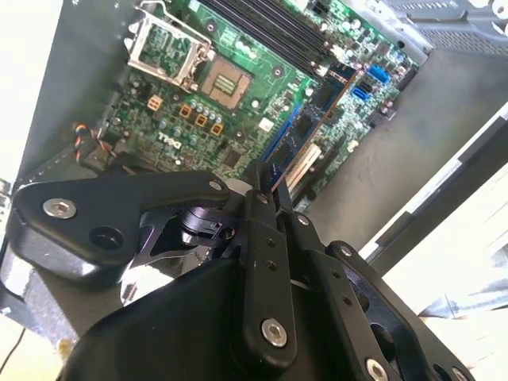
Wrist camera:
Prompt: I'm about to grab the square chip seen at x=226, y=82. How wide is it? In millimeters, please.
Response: 40

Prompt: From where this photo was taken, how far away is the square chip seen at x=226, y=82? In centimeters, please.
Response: 31.5

